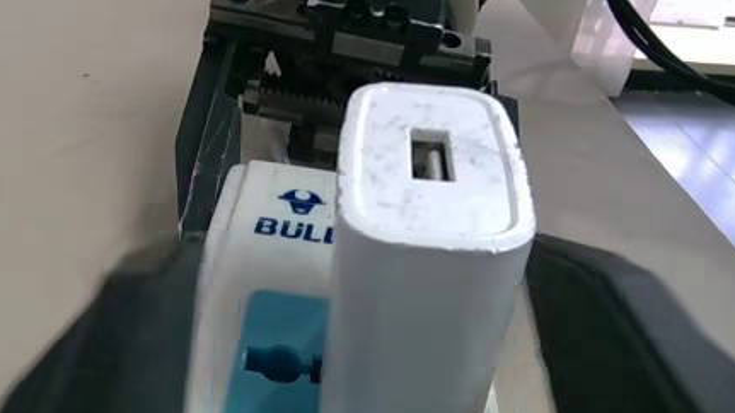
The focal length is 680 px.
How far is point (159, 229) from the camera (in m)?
0.199
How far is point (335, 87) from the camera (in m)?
0.190
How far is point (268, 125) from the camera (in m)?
0.222
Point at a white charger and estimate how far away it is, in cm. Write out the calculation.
Position in the image: (434, 238)
Endpoints: (332, 279), (516, 293)
Size in pixels = sqrt((516 - 332)^2 + (293 - 279)^2) = 185 px
Physical size ≈ 2.2 cm
Distance = focal length * physical size / size in pixels = 680 * 2.2 / 185 = 8.1 cm
